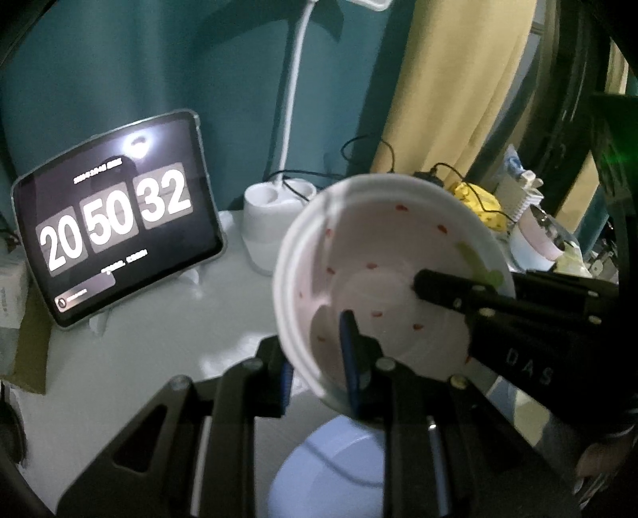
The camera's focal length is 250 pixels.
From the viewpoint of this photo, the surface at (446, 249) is 132 mm away.
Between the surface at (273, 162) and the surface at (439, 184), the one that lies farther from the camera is the surface at (439, 184).
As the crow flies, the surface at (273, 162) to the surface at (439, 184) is 250 mm.
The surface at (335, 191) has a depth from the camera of 115 mm.
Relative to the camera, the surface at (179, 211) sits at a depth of 231 mm.
